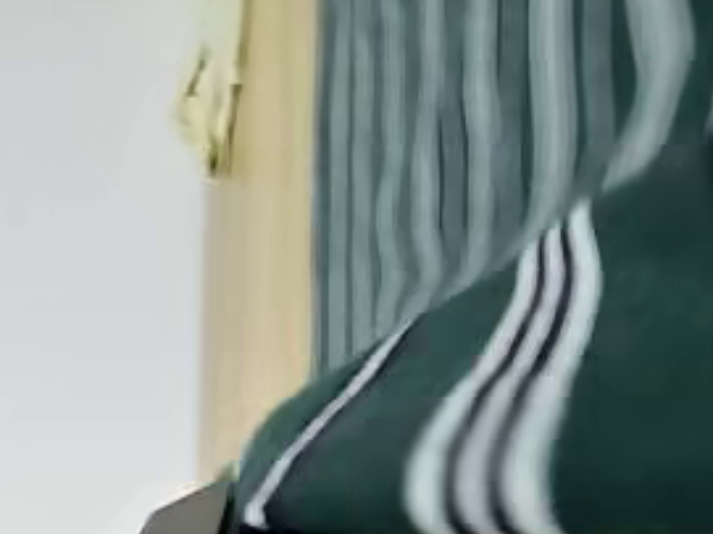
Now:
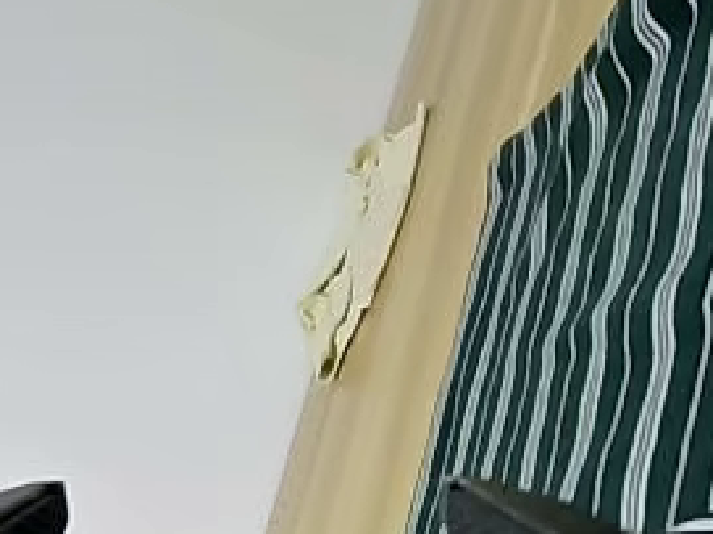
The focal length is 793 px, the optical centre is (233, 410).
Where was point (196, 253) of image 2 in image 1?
[50, 83]
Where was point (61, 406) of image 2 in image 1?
out of view
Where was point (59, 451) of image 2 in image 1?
out of view
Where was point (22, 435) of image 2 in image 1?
out of view
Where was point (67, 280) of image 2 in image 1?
out of view
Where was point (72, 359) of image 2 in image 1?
out of view
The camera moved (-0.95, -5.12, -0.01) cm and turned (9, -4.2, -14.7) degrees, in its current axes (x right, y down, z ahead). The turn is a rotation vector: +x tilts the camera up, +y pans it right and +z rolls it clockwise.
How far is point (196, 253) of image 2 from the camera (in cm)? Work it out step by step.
Same point in image 1: (50, 83)
Lens distortion: small
Corrected for the turn = (50, 83) rotated by (-9, 4.2, 14.7) degrees = (185, 197)
Parallax in y = 197 - 253 = -56 px
Pixels from centre = 197 - 410 = -213 px
Depth = (focal length · move down - pixels from centre · move ahead) / parallax = (793 · (-5.12) - (-213) · (-0.01)) / (-56) = (-4060.16 - 2.13) / (-56) = -4062.29 / (-56) = 72.5 cm
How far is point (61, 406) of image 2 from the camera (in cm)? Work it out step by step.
Same point in image 1: out of view, so can't triangulate
Estimated depth ≈ 70.4 cm
